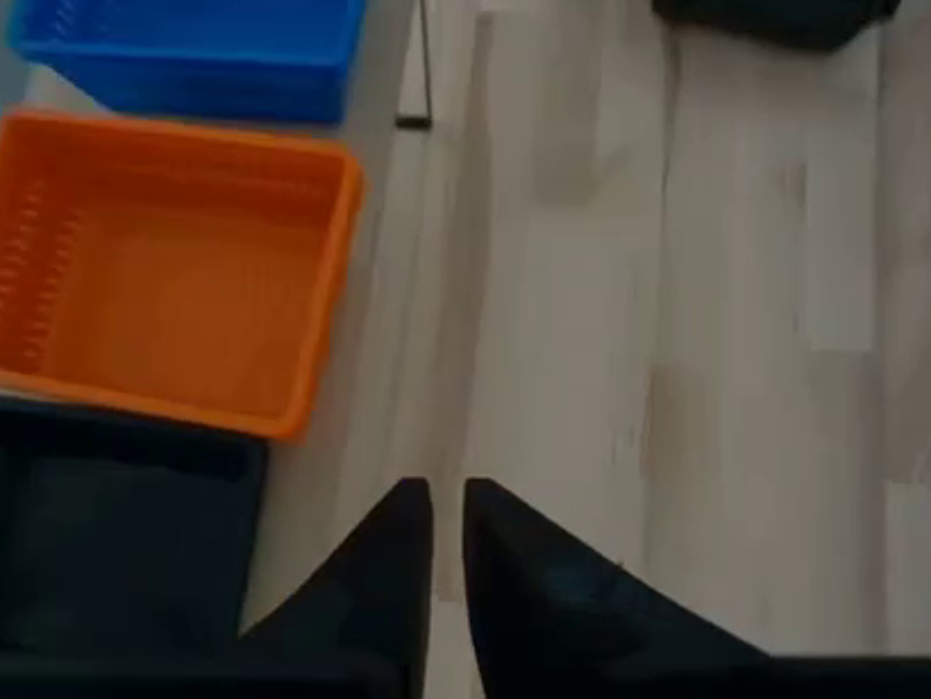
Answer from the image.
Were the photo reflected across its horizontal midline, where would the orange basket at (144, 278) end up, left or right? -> left
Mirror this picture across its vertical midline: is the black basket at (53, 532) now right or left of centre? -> right
